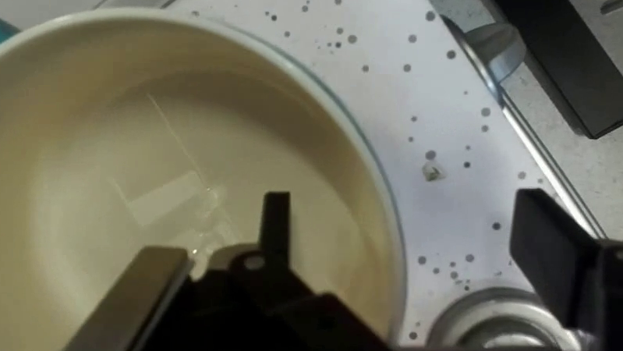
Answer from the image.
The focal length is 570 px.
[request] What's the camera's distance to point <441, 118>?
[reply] approximately 19.7 cm
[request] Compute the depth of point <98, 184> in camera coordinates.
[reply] approximately 18.1 cm
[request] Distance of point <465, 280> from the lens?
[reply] approximately 20.2 cm
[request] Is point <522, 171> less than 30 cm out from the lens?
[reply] yes
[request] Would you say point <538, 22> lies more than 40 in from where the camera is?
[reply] no
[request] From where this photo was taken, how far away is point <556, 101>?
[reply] approximately 69.7 cm
